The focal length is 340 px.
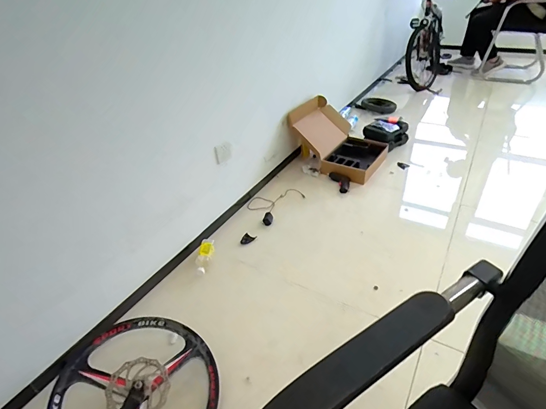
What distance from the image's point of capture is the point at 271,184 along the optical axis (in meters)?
1.84

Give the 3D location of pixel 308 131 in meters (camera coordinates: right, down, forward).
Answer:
(0.203, -0.424, 1.972)

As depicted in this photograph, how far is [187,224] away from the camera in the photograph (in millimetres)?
1384

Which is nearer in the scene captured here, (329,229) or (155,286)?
(155,286)

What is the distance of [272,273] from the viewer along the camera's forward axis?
132.1cm

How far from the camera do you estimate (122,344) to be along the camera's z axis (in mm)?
1038

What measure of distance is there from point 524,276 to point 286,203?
134.9 cm

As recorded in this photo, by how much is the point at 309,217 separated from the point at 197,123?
66.7 centimetres

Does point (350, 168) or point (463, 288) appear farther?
point (350, 168)

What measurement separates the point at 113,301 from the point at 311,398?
994 mm

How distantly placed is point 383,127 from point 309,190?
648mm

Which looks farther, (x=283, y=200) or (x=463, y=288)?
(x=283, y=200)

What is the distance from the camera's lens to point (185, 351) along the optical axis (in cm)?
98.5

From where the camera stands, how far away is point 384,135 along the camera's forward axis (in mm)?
2091

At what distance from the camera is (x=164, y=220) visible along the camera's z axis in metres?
1.26

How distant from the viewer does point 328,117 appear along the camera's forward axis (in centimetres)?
214.4

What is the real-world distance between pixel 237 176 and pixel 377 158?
2.632 ft

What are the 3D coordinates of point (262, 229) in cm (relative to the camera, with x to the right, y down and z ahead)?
(-4.6, 11.2, 154.4)

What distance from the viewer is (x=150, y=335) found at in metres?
1.07

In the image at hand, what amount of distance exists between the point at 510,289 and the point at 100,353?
1.05 m

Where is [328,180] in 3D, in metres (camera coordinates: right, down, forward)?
(0.303, -0.131, 1.880)

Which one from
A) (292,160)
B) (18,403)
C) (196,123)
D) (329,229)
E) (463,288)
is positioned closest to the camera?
(463,288)

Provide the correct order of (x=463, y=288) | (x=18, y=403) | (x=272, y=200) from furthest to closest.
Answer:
(x=272, y=200)
(x=18, y=403)
(x=463, y=288)
